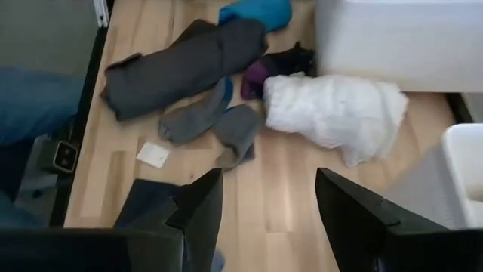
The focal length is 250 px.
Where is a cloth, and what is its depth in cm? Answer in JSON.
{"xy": [160, 78], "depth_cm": 41.4}
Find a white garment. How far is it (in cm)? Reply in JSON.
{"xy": [343, 109], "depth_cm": 39.3}
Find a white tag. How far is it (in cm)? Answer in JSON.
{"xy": [153, 154], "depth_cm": 43.0}
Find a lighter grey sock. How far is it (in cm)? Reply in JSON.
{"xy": [185, 123], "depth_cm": 43.4}
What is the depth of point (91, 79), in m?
0.485
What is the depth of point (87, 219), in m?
0.383
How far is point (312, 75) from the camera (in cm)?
50.9
